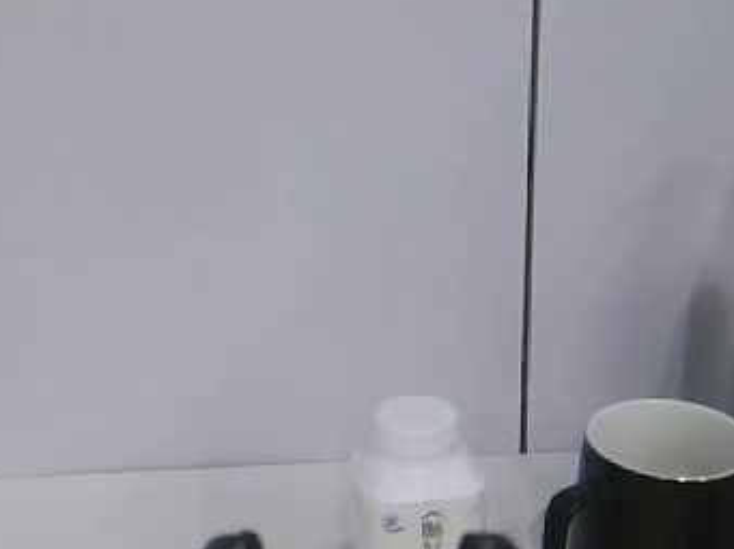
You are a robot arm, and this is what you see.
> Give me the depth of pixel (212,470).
68.8 cm
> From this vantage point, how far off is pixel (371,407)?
68.8 cm
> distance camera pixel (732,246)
66.7 cm
